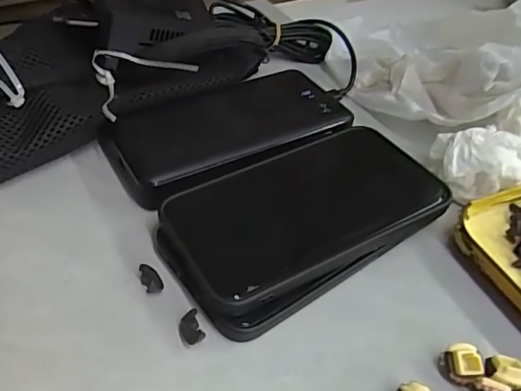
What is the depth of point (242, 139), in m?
0.312
